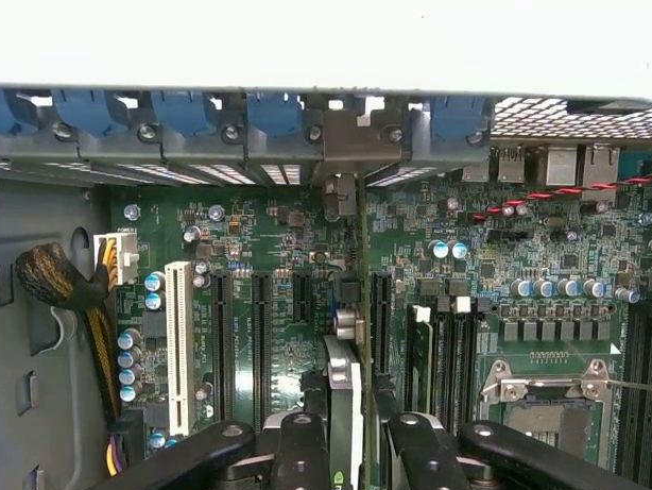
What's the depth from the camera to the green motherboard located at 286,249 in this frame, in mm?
It's roughly 217 mm from the lens.

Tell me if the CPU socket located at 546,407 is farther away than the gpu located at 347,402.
yes

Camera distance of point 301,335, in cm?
The camera is 22.1 cm from point 301,335.

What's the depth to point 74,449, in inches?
Maybe 7.4 in.

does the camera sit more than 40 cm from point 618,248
no

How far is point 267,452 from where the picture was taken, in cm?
Estimated at 9.5 cm.

